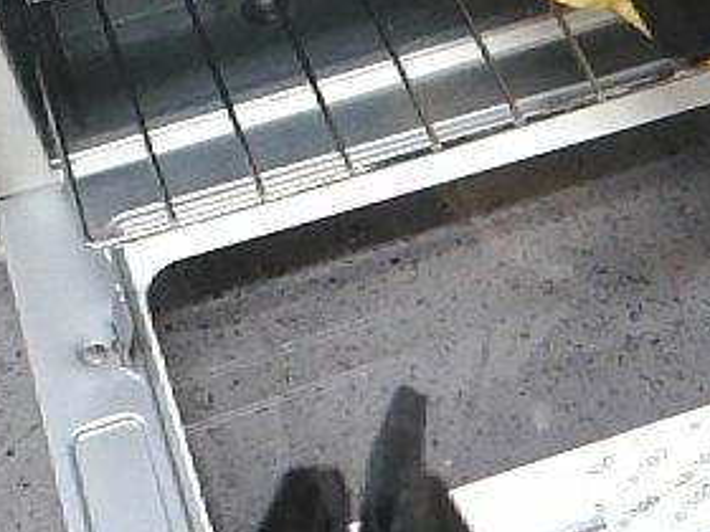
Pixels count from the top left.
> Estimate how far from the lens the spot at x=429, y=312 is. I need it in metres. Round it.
Somewhere near 0.37 metres.
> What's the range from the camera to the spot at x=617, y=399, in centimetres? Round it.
Maybe 35 centimetres.
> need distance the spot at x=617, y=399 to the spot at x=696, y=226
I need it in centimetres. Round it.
approx 7 centimetres
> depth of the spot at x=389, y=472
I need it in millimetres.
125 millimetres from the camera.
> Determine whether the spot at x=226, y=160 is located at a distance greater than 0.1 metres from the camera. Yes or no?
yes
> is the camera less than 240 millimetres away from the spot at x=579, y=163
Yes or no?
no
